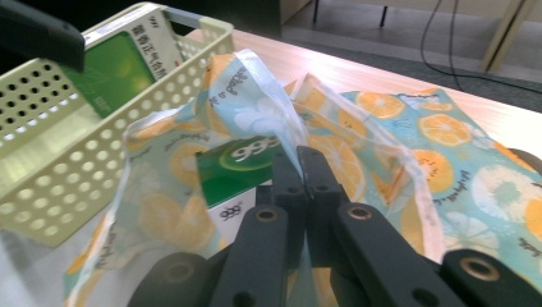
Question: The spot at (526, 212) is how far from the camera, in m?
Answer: The spot at (526, 212) sits about 0.194 m away.

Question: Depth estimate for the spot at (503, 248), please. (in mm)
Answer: That's 183 mm.

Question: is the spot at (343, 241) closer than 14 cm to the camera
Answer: Yes.

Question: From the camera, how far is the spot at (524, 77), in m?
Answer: About 1.182 m from the camera.

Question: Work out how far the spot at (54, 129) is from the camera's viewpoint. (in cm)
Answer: Close to 37.7 cm.

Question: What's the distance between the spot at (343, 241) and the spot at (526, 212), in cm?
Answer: Roughly 20.8 cm in a straight line.

